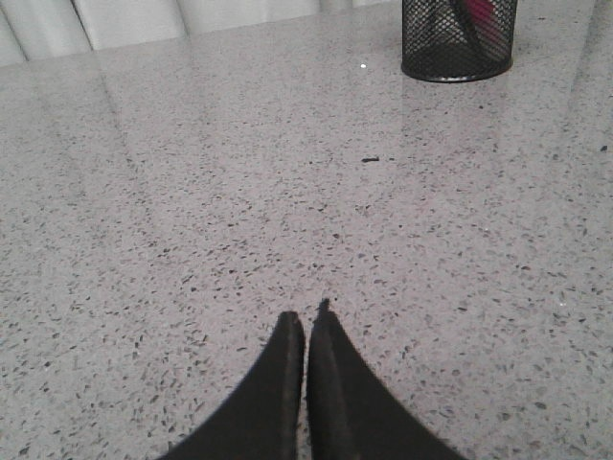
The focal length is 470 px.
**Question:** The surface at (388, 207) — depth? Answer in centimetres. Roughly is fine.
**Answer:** 23

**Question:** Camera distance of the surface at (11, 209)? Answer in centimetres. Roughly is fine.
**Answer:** 28

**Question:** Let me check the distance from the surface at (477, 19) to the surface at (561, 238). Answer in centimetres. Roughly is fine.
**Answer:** 18

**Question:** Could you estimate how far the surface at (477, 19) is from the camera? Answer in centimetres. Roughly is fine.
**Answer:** 31

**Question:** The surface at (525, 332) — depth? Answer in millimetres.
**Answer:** 160

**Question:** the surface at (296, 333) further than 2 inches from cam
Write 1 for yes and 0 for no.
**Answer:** 1

